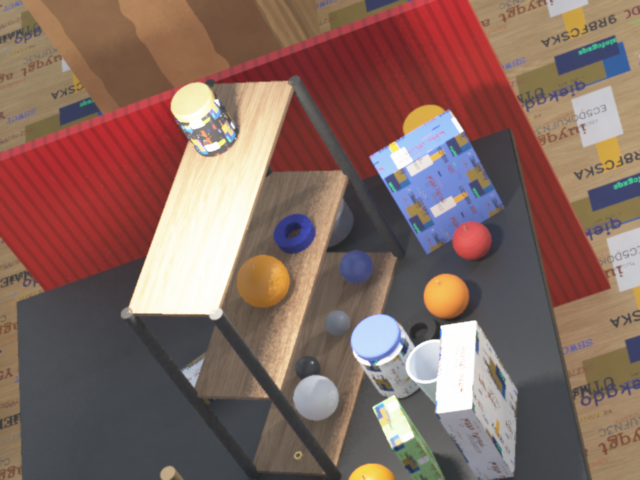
Comparing how far the jar @ column 204, row 119 and the point at column 612, row 166 are from the camera, the nearer is the jar @ column 204, row 119.
The camera is separated from the box @ column 476, row 401 by three hundred forty-five centimetres.
The z-distance from the camera to the point at column 449, row 160 is three hundred seventy-seven centimetres.
In the real scene, the jar @ column 204, row 119 and the ball @ column 337, row 323 are separated by fifty-two centimetres, point to point.
